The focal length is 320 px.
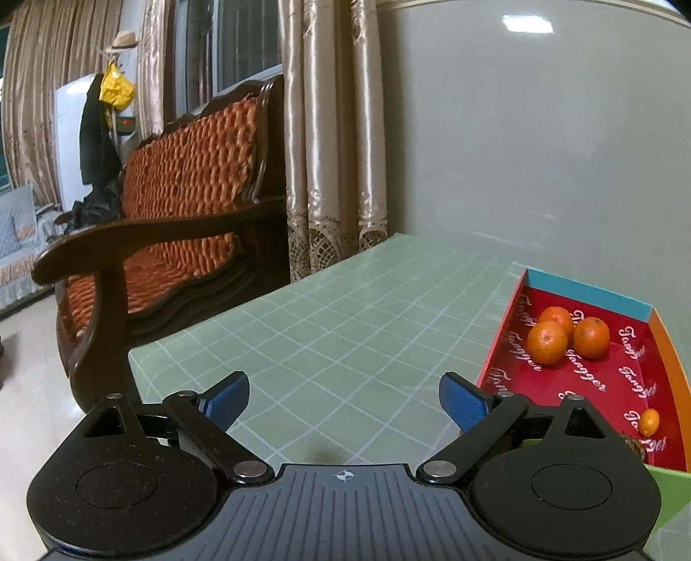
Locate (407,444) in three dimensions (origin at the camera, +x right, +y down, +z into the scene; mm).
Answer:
(40, 96, 192)

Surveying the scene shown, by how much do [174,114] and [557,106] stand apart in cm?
180.3

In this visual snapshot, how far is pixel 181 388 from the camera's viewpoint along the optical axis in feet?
0.780

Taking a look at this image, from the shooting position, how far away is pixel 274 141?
685mm

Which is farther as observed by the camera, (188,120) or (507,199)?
(188,120)

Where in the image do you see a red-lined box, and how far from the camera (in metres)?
[604, 379], 0.219 metres

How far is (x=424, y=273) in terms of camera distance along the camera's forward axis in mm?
447

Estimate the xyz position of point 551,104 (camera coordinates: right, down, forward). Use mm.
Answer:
(357, -335, 400)

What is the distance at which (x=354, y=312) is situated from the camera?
350 millimetres

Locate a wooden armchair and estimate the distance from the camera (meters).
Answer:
(172, 224), 0.521 meters

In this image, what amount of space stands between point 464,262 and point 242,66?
127.6 cm

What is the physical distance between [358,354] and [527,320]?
193 millimetres

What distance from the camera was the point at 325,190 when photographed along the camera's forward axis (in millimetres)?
607

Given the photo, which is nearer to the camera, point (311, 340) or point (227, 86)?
point (311, 340)

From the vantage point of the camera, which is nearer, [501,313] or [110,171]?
[501,313]

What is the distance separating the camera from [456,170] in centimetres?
57.5

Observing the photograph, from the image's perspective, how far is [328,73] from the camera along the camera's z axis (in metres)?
0.515

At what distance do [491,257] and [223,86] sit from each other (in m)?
1.284

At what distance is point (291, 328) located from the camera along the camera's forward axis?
12.80 inches

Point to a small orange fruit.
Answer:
[649,422]
